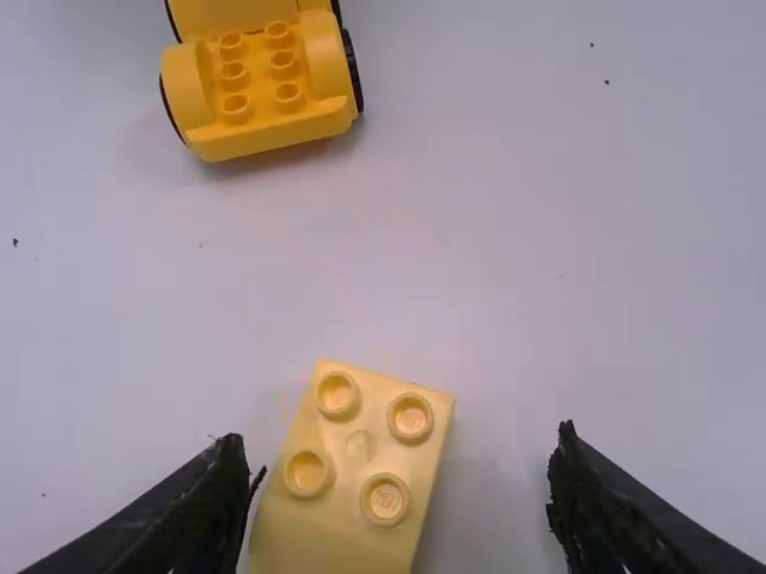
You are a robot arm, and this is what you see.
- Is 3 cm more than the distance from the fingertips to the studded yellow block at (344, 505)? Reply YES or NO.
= YES
